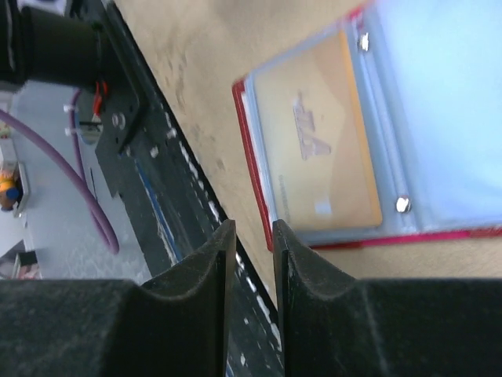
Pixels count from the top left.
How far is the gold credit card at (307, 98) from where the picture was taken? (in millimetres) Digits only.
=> 159
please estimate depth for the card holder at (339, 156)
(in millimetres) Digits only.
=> 150
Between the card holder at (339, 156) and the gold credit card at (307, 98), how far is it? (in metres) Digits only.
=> 0.04
